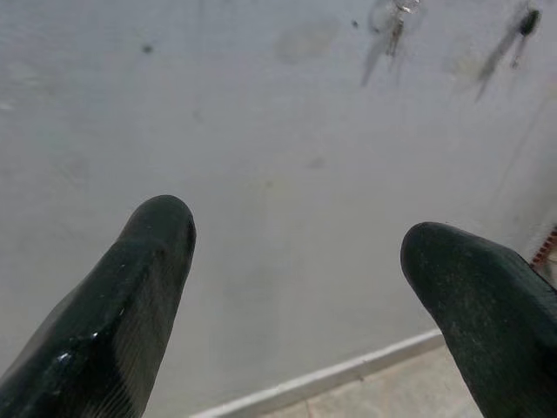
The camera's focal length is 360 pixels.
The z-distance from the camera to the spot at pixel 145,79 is 14.0 inches.
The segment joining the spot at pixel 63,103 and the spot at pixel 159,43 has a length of 4.3 inches.
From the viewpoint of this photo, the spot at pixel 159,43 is 13.6 inches away.
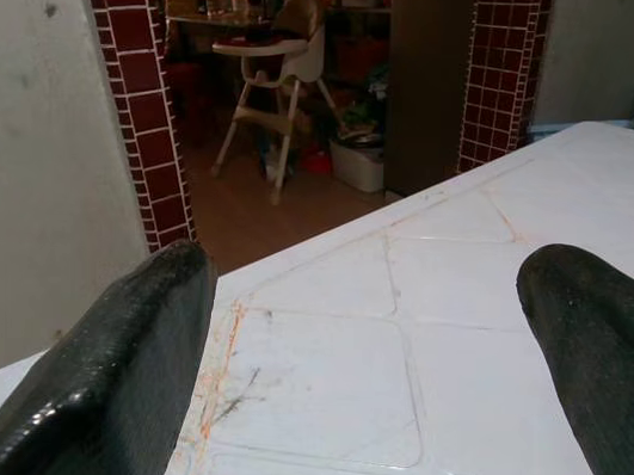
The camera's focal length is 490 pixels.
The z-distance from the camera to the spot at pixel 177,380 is 3.2 inches.
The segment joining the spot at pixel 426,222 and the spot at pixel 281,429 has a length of 9.9 inches.
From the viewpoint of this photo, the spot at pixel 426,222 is 17.3 inches away.
